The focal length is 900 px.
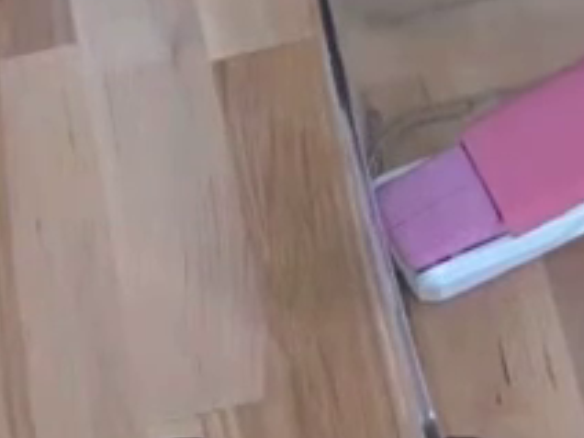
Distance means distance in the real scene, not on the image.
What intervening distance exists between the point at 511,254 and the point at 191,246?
0.337ft

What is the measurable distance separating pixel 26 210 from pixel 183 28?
0.084m

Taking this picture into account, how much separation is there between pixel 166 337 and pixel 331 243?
0.203ft

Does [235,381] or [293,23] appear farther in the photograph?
[293,23]

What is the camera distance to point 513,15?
318 mm

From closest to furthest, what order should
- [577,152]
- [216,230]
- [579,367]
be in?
[577,152], [579,367], [216,230]

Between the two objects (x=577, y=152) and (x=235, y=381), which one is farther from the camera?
(x=235, y=381)

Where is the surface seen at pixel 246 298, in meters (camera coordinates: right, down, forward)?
(-0.015, 0.026, 0.291)

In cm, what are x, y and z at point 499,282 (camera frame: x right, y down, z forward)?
(6.5, 2.0, 28.6)

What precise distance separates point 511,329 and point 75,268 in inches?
5.59

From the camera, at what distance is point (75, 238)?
0.299 metres

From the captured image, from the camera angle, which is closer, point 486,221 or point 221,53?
point 486,221

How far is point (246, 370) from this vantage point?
0.929 feet

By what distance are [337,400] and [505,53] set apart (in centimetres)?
13.1

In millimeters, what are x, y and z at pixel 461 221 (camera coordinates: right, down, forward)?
(45, 1, 243)

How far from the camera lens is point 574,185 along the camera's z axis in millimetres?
235

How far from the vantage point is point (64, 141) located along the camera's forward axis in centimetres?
31.0

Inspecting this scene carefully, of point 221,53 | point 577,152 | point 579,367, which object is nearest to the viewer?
point 577,152

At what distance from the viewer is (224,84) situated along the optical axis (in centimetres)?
31.5

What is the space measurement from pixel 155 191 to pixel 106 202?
0.017 metres

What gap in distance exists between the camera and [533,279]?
0.940 feet

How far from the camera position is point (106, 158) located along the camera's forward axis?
30.8cm

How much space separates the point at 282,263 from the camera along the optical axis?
294mm
